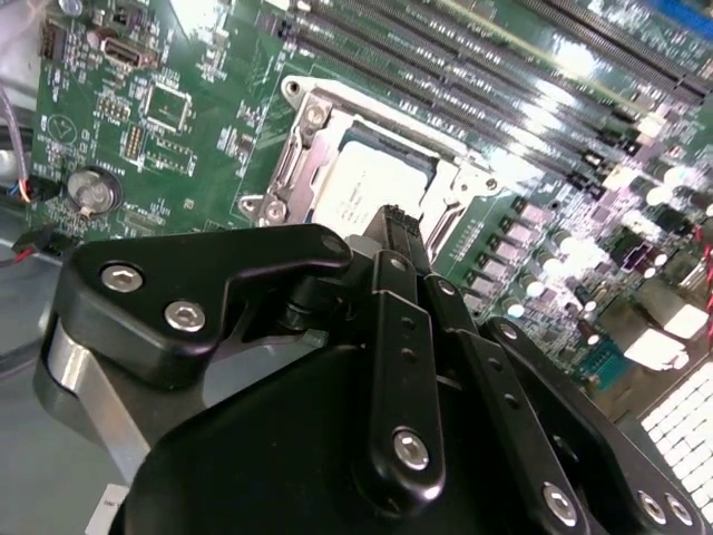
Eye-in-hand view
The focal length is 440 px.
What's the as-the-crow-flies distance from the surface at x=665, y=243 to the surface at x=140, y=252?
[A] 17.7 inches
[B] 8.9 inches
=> B
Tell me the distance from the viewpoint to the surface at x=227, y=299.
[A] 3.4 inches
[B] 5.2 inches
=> A
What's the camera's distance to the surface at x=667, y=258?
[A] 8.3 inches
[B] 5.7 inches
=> A
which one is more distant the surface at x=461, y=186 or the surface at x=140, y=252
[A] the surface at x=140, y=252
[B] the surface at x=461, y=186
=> B
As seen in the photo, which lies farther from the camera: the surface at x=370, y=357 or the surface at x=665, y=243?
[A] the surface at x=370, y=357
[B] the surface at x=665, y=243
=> B
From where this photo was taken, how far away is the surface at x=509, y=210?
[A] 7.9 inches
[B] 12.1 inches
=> A
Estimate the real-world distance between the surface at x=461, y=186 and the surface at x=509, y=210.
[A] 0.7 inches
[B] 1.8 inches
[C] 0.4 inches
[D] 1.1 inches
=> D
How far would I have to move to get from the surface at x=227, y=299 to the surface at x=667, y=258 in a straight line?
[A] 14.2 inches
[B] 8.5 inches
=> B
